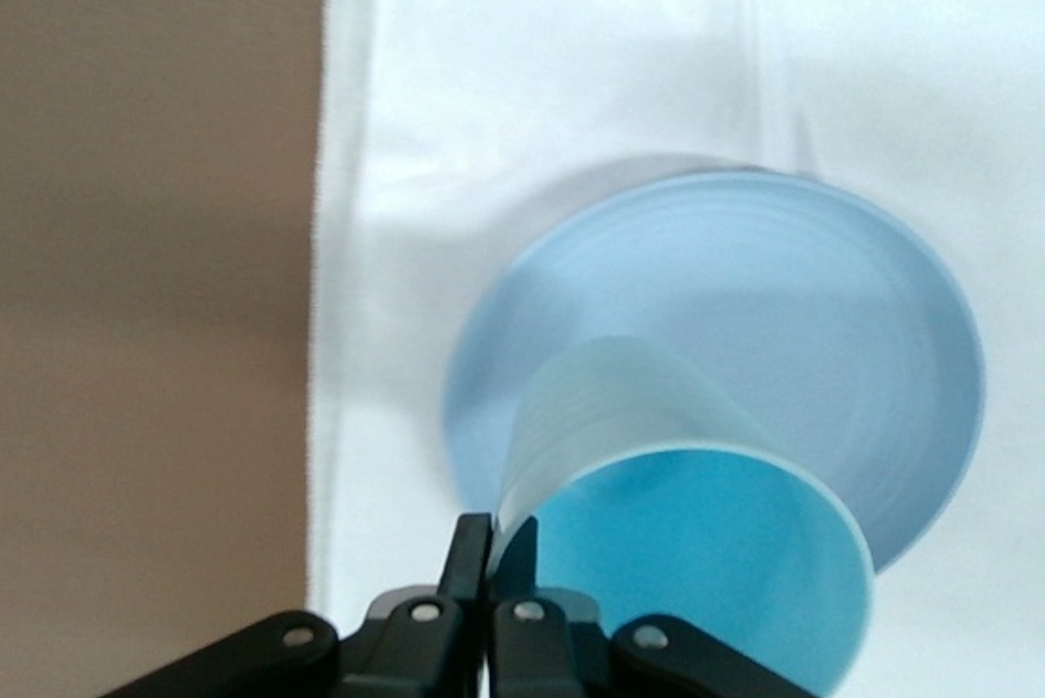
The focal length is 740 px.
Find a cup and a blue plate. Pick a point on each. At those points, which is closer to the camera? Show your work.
Cup: at (662, 498), depth ≈ 23.5 cm
Blue plate: at (788, 286), depth ≈ 26.4 cm
Comparison: 23.5 < 26.4
Answer: cup
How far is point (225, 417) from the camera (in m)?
0.295
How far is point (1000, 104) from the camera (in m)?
0.243
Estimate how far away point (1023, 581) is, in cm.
32.2
